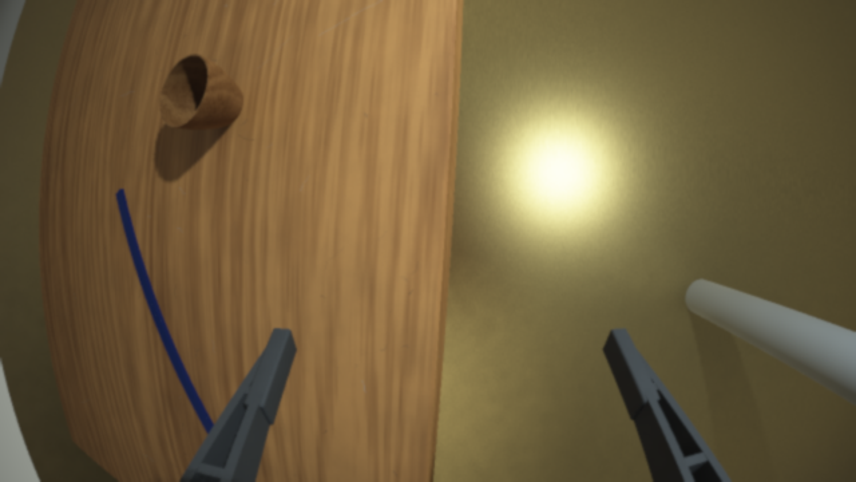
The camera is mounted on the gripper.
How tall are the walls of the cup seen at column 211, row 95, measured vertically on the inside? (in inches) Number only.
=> 1.6
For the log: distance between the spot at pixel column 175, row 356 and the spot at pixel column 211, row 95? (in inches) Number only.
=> 8.3
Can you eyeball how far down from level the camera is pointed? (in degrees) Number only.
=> 77
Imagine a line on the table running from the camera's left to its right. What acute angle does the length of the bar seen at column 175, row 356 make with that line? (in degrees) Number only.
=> 63
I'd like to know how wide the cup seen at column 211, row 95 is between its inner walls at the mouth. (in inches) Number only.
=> 1.9
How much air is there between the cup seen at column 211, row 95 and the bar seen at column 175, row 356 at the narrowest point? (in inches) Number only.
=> 5.0
